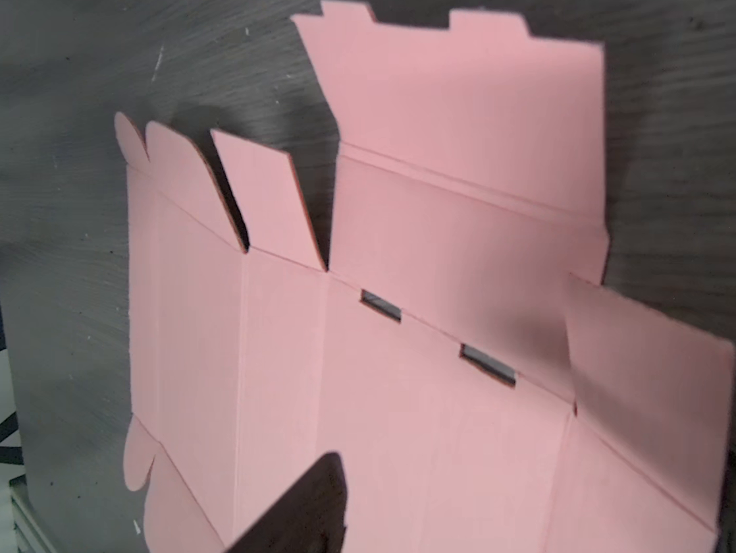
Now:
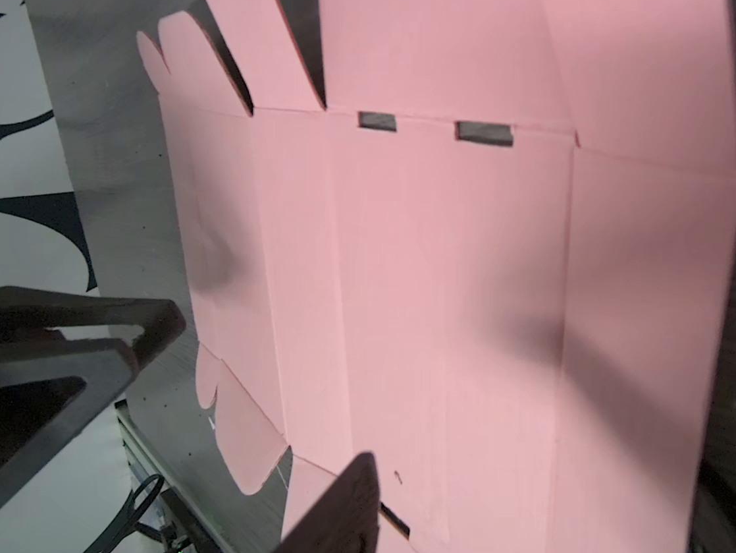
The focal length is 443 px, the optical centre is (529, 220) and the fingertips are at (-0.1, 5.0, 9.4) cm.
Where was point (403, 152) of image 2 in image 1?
[405, 347]
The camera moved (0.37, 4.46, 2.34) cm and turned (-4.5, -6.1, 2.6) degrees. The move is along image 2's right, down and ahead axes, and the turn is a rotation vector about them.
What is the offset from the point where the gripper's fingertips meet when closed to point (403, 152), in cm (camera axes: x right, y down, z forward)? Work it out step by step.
In image 1: (405, 347)
Lens distortion: small, but non-square pixels can throw off triangulation
Estimated depth ~ 12.2 cm
Right of the camera = (x - centre x) * depth / focal length = (403 - 529) * 12.2 / 443 = -3.5 cm
Down from the camera = (y - centre y) * depth / focal length = (152 - 220) * 12.2 / 443 = -1.9 cm
Offset = (right, down, depth) - fingertips = (-3.5, -1.9, 12.2) - (-0.1, 5.0, 9.4) = (-3.4, -6.9, 2.8) cm
Would the fingertips close on that exact spot? no
